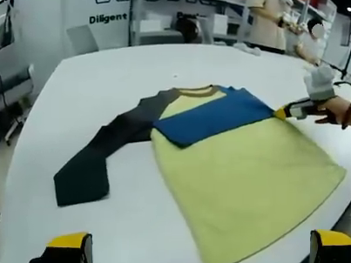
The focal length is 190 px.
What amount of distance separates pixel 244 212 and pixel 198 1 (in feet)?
10.266

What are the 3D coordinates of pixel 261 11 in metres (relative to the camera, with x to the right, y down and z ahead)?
(0.723, -1.131, 1.297)

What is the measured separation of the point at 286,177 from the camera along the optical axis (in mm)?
272

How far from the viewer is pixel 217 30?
7.591 ft

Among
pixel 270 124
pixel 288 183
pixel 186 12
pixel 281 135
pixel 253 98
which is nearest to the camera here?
pixel 288 183

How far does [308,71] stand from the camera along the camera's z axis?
1088 mm

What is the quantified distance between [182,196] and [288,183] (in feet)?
0.598

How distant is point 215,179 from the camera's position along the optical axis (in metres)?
0.269

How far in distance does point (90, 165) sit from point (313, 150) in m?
0.455

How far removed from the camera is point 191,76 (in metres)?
0.623

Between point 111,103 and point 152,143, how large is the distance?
19.4 centimetres

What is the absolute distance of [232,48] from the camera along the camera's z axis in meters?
1.182

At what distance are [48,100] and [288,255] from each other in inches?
26.91

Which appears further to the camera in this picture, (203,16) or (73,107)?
(203,16)

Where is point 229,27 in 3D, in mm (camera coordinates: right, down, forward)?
(798, -1716, 2567)

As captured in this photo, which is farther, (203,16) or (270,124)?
(203,16)

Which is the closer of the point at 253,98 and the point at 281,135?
the point at 281,135

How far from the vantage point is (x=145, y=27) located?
188.1 centimetres

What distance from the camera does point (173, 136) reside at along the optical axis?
340 mm

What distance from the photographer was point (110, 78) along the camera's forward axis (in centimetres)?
59.4

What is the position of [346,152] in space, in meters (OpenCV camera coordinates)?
(0.459, 0.041, 0.340)

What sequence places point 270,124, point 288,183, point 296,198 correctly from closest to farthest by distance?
1. point 296,198
2. point 288,183
3. point 270,124

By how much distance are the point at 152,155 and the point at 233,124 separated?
0.625 ft
